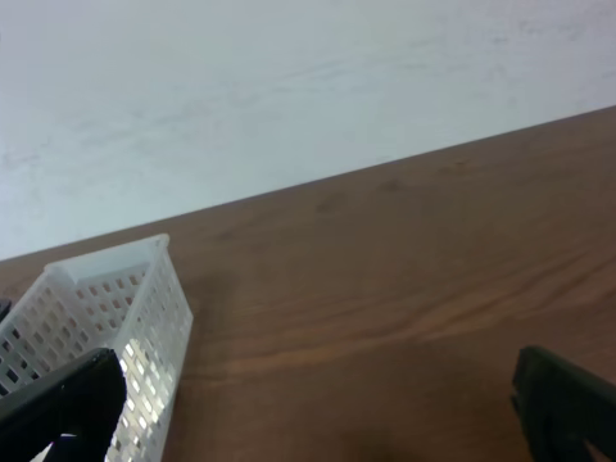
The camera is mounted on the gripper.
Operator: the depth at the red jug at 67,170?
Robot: not in the image
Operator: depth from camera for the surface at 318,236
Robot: approximately 48.5 cm
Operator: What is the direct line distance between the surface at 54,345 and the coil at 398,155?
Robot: not in the image
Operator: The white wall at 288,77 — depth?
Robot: approximately 55.1 cm
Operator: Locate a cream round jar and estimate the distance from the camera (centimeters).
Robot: not found
